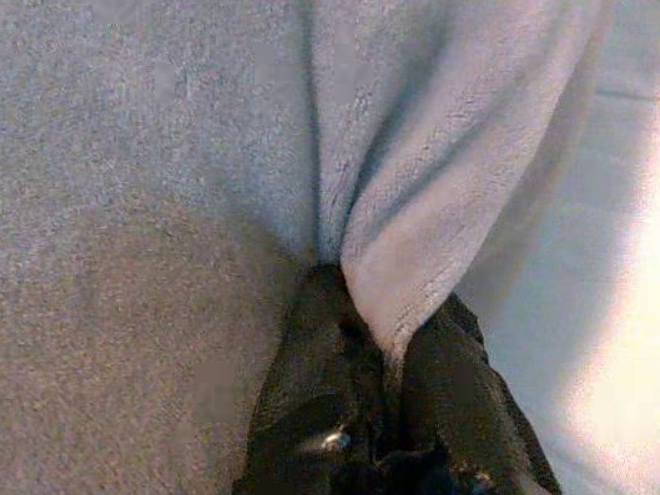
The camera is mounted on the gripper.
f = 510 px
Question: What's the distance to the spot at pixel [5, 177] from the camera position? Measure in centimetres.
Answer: Approx. 6.4 centimetres.

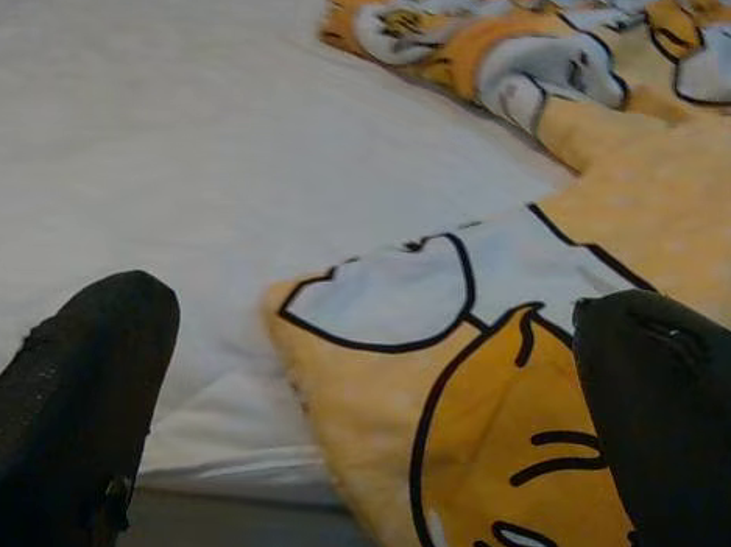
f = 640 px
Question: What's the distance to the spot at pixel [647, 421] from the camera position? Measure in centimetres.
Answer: Approx. 8.3 centimetres.

